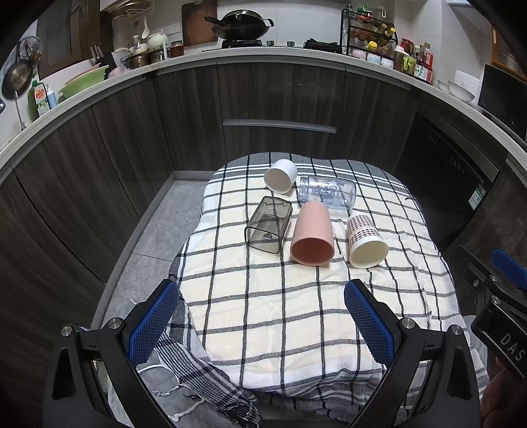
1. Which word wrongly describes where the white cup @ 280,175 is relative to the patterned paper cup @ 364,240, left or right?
right
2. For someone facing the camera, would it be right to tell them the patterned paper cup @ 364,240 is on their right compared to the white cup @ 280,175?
no
